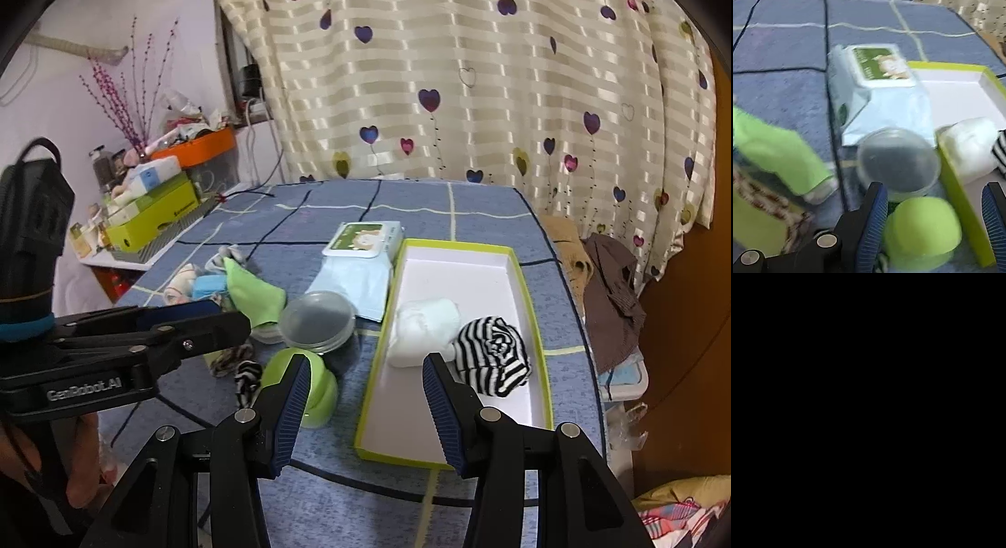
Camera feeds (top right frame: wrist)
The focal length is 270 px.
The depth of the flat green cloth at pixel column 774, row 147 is 22.9 cm.
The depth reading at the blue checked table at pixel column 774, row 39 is 42.3 cm.
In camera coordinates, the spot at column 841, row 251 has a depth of 8.0 cm.
